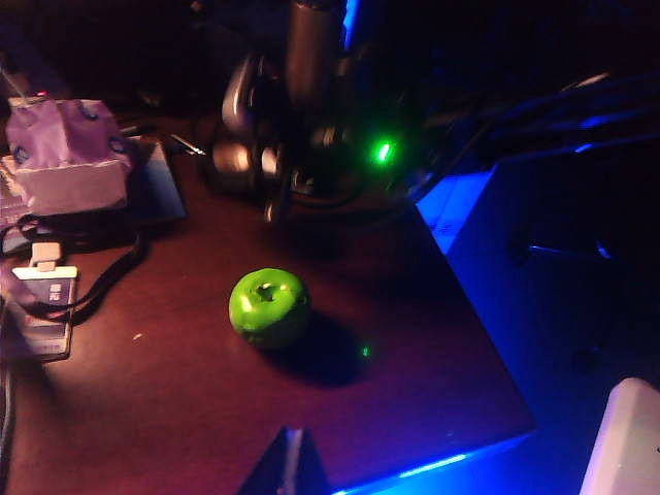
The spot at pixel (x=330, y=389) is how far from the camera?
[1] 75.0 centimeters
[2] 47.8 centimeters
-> 2
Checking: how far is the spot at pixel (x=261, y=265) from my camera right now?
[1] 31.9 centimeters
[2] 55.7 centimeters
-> 2
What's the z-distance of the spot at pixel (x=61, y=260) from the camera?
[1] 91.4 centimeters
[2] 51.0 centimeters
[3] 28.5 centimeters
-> 2
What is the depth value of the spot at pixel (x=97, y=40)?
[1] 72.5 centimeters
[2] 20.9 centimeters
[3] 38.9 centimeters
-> 1
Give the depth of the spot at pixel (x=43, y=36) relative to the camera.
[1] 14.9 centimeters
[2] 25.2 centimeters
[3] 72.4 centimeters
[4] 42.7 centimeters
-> 3
